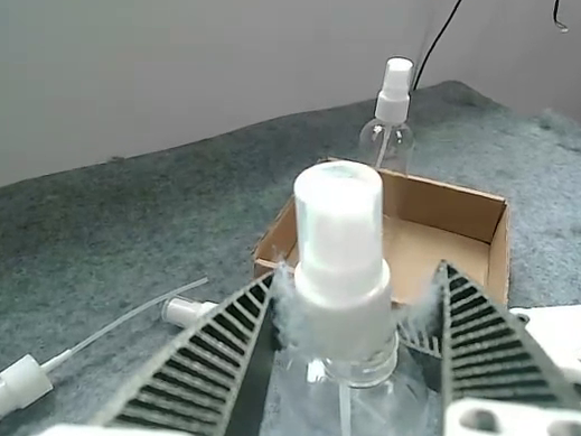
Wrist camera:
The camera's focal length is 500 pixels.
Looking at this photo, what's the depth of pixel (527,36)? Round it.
0.81 m.
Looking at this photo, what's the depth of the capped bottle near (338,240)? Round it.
0.11 m.
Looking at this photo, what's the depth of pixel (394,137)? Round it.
0.37 m.
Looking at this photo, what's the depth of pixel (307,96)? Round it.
0.61 m.
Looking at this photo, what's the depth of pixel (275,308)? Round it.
0.12 m.
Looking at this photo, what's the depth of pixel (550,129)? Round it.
0.61 m.
